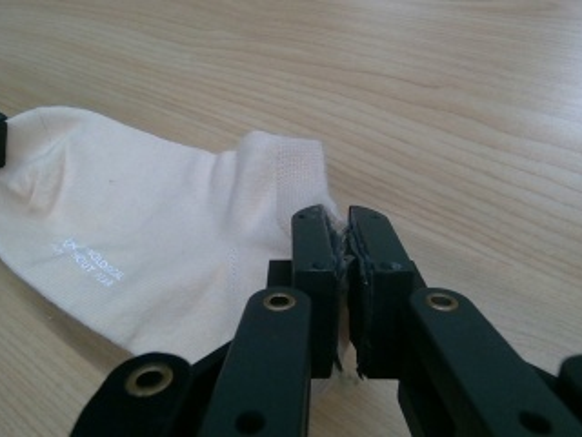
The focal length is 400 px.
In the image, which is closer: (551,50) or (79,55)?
(551,50)

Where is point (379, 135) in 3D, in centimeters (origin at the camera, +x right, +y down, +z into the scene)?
(4.3, -4.0, 19.2)

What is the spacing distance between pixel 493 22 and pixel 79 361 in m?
0.273

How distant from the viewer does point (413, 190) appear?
0.171 meters

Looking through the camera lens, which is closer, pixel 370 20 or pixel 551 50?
pixel 551 50

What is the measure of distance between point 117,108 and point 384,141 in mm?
158

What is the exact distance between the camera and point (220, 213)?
14.1 cm

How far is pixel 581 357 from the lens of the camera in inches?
2.23

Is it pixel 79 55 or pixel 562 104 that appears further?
pixel 79 55

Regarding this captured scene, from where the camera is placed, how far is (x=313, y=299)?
0.076 meters

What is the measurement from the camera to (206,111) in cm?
22.2

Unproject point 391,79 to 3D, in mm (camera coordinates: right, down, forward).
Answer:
(55, -76, 213)

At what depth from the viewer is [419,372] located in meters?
0.068

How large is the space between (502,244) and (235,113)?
0.148m

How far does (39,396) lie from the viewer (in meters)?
0.147

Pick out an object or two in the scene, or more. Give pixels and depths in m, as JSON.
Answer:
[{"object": "sock", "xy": [130, 226], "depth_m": 0.157}]

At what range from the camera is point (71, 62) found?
0.274 metres

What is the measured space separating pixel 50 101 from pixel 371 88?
200 mm
